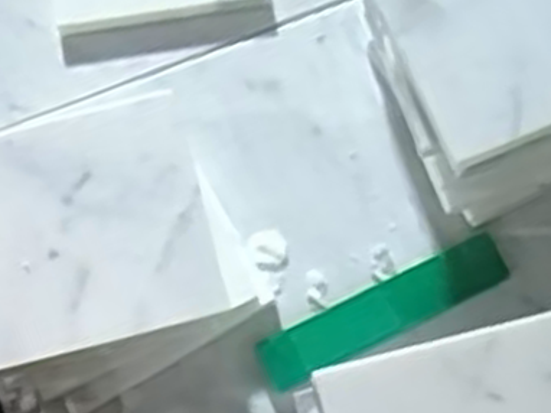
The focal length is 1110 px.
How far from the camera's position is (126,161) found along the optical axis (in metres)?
0.479

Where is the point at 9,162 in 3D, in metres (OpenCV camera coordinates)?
(-0.114, -0.019, 0.477)

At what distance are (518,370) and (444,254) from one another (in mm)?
122

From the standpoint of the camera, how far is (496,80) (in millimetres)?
404

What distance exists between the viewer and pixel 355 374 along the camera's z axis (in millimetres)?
370

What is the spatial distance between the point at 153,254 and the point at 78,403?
0.243 feet

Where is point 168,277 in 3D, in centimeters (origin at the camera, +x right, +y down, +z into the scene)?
(-4.5, 3.0, 45.9)

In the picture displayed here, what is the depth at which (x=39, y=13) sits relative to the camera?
21.33 inches

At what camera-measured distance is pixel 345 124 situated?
20.62 inches

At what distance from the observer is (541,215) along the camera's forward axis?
19.96 inches

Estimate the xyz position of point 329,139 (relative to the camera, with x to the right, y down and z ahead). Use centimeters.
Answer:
(2.5, -3.1, 52.3)

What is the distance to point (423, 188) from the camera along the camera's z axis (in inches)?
19.88

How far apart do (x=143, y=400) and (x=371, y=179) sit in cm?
14.4

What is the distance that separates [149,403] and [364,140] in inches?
6.17

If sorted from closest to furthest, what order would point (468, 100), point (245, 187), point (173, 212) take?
point (468, 100) → point (173, 212) → point (245, 187)

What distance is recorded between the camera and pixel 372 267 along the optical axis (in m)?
0.494

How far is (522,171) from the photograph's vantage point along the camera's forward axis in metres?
0.473

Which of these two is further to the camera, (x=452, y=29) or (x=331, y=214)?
(x=331, y=214)

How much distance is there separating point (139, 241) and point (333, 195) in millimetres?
98

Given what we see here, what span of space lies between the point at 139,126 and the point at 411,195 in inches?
4.97

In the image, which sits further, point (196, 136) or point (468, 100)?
point (196, 136)

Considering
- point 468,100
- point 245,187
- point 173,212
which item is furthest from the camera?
point 245,187

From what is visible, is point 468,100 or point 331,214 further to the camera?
point 331,214
